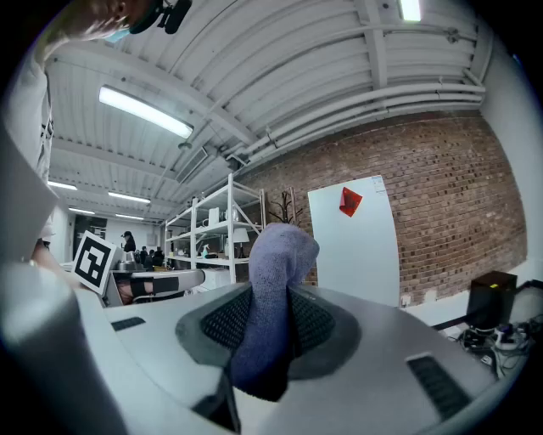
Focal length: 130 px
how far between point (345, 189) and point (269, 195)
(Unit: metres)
1.25
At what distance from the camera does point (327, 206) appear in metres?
0.82
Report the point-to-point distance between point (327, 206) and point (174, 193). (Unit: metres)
4.14
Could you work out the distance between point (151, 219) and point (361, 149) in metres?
7.17
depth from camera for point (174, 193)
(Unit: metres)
3.27
